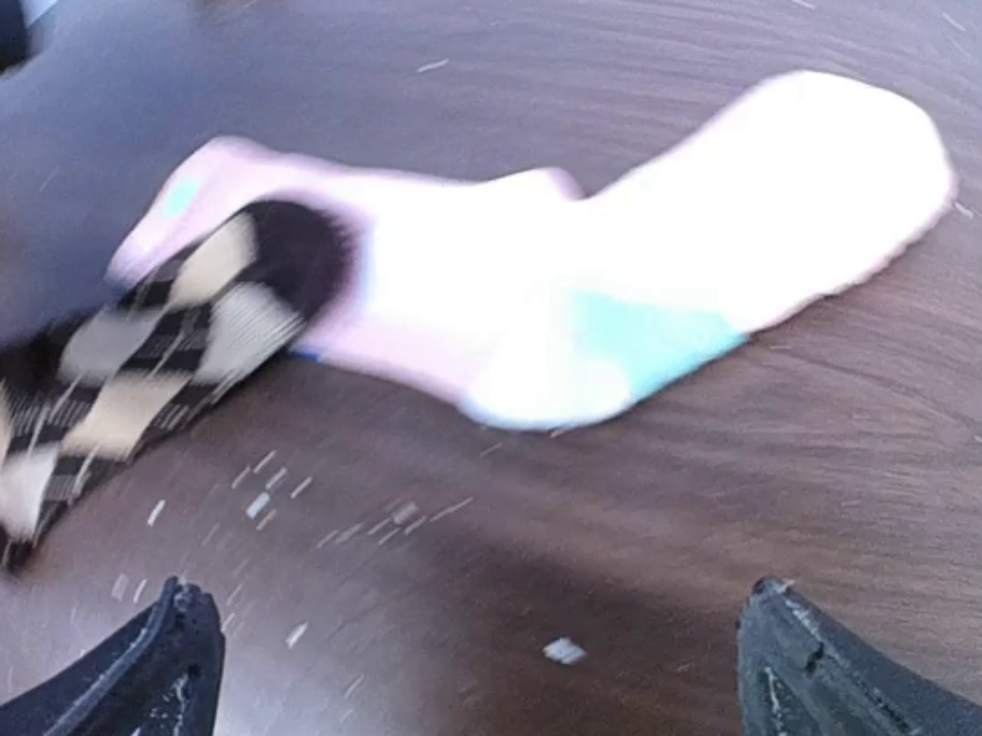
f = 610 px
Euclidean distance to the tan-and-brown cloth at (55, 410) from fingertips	20.5 cm
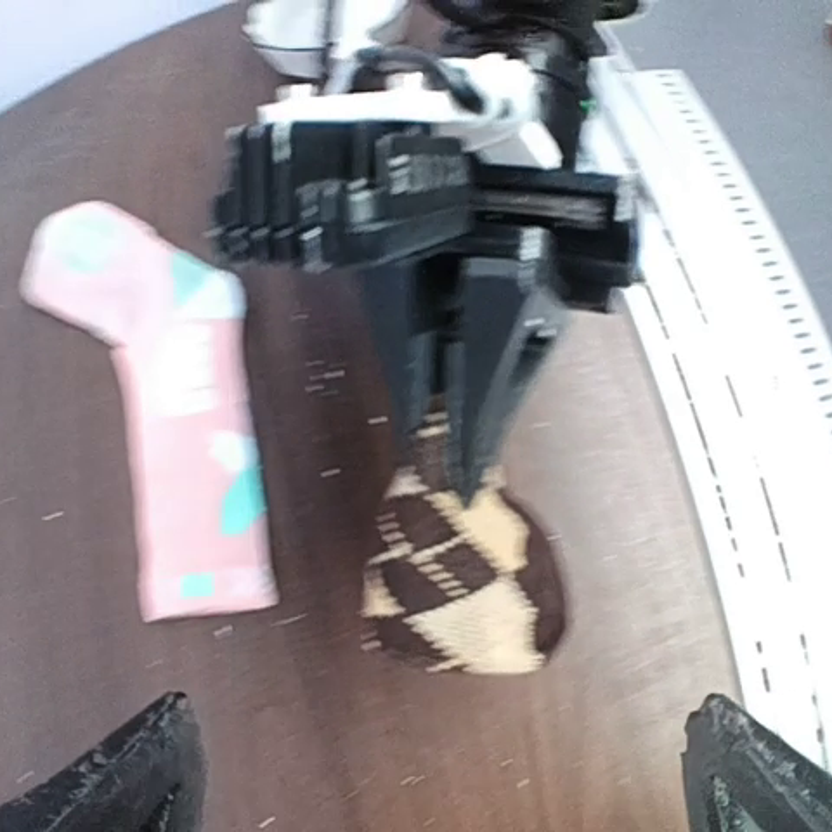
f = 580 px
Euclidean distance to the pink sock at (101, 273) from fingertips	43.8 cm
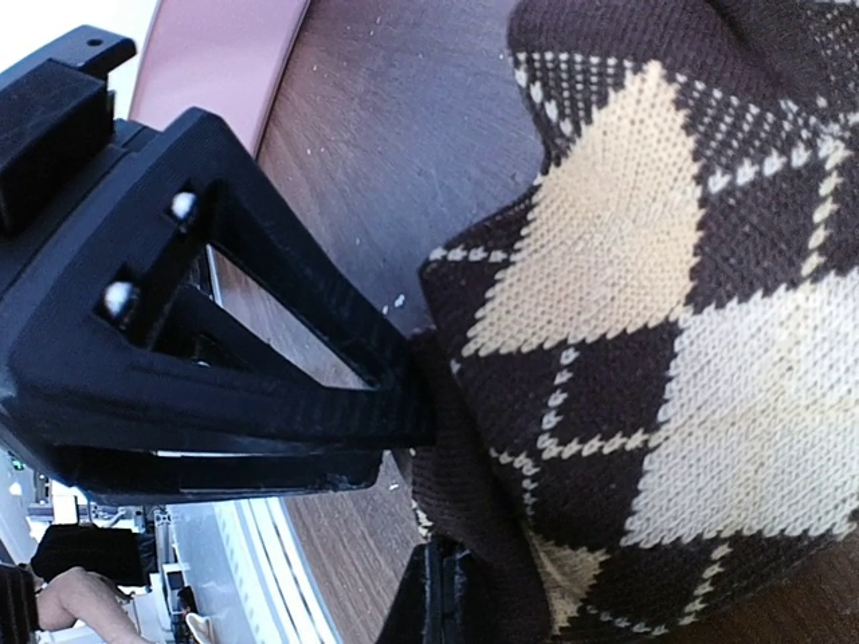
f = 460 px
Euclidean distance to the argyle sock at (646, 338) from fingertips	6.7 cm
